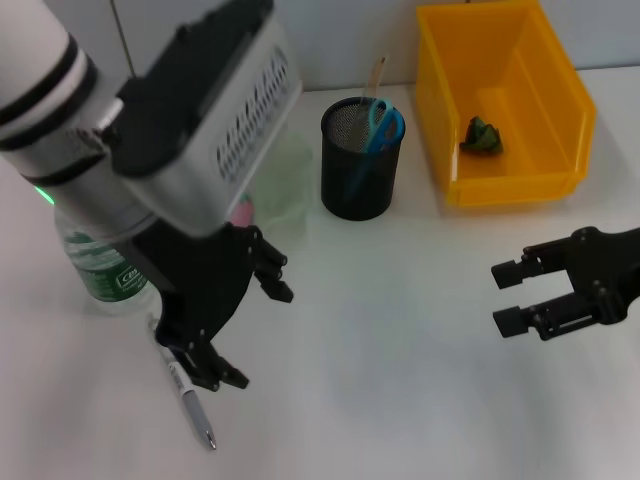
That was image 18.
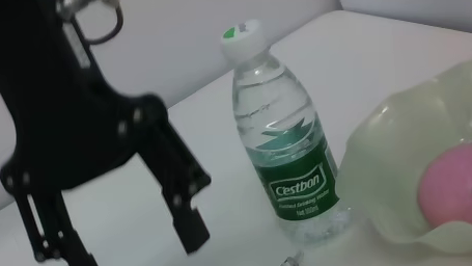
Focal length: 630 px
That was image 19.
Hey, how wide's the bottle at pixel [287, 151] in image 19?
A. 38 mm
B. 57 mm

B

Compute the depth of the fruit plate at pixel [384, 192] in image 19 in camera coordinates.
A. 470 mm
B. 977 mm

A

